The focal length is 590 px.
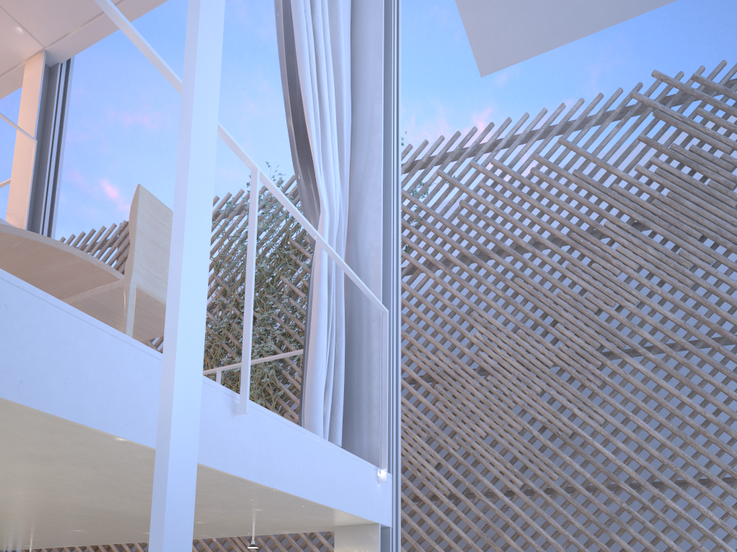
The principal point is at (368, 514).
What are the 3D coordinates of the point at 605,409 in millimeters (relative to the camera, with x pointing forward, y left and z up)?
(4387, -1757, 775)

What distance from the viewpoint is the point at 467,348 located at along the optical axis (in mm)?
3688

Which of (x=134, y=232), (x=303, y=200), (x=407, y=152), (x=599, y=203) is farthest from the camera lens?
(x=407, y=152)

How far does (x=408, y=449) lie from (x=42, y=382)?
2.95m

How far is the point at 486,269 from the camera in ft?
12.0

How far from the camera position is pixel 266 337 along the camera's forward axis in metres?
4.15

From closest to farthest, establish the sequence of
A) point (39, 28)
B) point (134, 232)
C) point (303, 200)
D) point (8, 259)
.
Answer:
point (134, 232) → point (8, 259) → point (303, 200) → point (39, 28)

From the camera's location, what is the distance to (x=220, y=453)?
111 cm

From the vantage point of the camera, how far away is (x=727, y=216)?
3.23 metres

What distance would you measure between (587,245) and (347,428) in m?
2.51

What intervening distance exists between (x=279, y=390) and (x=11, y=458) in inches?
123

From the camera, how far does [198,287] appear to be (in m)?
0.26

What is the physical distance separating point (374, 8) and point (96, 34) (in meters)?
1.69

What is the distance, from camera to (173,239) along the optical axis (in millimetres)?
261

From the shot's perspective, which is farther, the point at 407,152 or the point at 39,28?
the point at 407,152

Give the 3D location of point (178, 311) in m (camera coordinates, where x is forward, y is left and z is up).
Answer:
(0.25, 0.08, 0.09)

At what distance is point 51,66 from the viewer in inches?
120

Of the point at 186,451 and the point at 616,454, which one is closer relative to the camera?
the point at 186,451

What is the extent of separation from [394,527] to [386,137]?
135 cm

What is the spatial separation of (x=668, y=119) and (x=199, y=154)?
4216 mm

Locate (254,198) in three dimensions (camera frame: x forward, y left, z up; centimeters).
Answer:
(122, 23, 65)

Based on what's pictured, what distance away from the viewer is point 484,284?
3655 millimetres

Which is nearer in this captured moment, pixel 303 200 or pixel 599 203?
pixel 303 200
